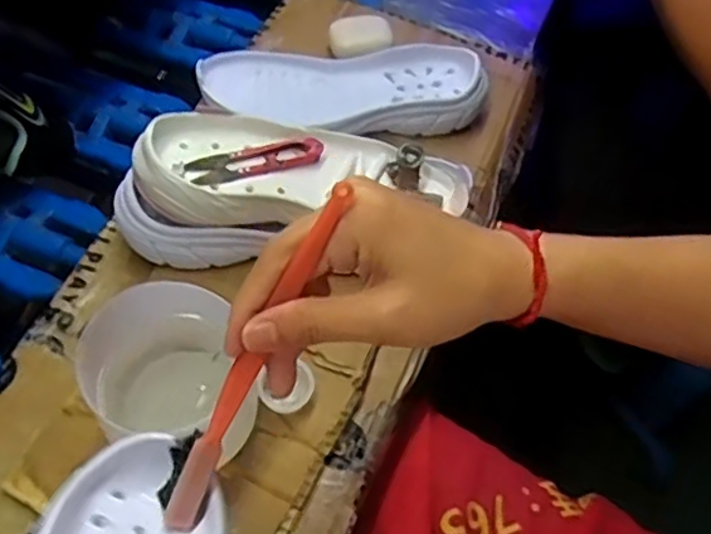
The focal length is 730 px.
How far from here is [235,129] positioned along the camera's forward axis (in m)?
0.52

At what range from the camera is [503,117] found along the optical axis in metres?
0.67

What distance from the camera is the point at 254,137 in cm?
52.3

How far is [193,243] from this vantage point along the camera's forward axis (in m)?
0.51

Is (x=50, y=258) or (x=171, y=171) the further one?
(x=50, y=258)

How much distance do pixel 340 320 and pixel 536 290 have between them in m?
0.09

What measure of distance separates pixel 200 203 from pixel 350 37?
279 mm

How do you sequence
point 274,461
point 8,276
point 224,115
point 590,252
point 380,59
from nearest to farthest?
1. point 590,252
2. point 274,461
3. point 224,115
4. point 8,276
5. point 380,59

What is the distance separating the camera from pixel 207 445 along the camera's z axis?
0.32m

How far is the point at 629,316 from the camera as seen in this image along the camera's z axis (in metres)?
0.35

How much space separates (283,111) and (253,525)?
0.34 m

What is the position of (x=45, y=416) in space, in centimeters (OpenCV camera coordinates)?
(-19.8, 9.5, 46.9)

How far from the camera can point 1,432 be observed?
46.5 cm

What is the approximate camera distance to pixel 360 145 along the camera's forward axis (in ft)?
1.80

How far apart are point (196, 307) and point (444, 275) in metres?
0.20

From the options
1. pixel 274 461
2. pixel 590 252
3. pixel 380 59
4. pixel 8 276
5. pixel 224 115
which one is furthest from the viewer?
pixel 380 59

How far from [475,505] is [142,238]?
0.965 feet

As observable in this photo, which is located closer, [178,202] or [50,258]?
[178,202]

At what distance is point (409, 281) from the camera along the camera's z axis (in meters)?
0.28

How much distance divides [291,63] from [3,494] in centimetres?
40.2

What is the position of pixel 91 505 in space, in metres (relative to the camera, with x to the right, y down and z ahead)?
(-0.115, 0.103, 0.319)

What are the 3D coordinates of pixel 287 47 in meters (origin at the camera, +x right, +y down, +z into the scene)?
(-0.064, -0.207, 0.685)

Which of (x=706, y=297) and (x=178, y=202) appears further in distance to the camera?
(x=178, y=202)
